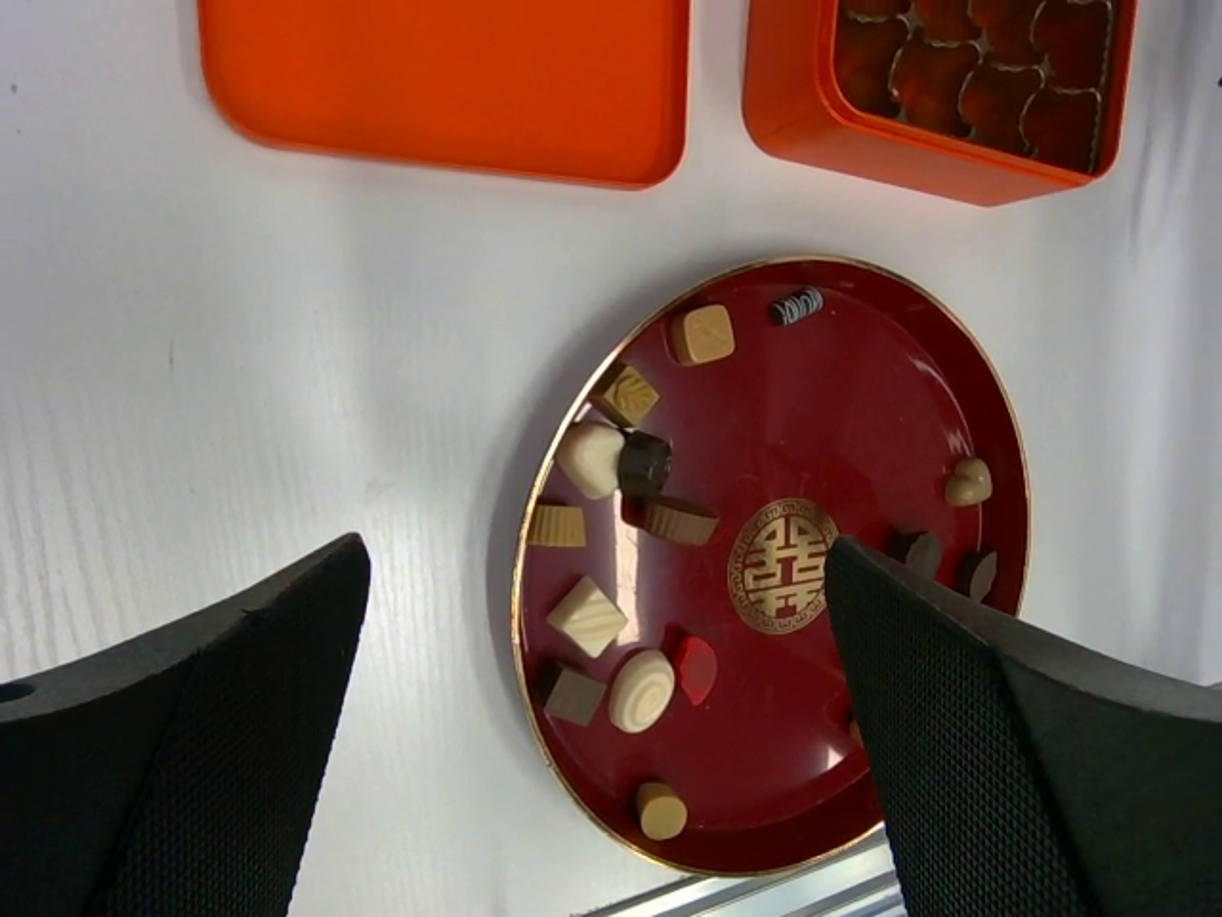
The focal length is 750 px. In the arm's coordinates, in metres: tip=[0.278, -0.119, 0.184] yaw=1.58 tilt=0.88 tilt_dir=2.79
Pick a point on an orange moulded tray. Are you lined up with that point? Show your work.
Orange moulded tray: at (566, 90)
Where the gripper would land if it went straight down: (431, 478)
Gap right in the picture ≈ 0.055 m
Gap up in the picture ≈ 0.159 m
Picture right, in the arm's axes = (cos(yaw), sin(yaw)) = (cos(1.58), sin(1.58)) = (-0.009, 1.000)
Picture up, in the arm's axes = (-sin(yaw), cos(yaw)) = (-1.000, -0.009)
Move = gap right × picture right + gap up × picture up = 0.055 × (-0.009, 1.000) + 0.159 × (-1.000, -0.009) = (-0.159, 0.054) m
Goal = tip + move = (0.278, -0.119) + (-0.159, 0.054) = (0.119, -0.065) m
Length of the move = √((-0.159)² + 0.054²) = 0.168 m
Lined up (within 0.02 m)? 0.168 ≥ 0.02, so no
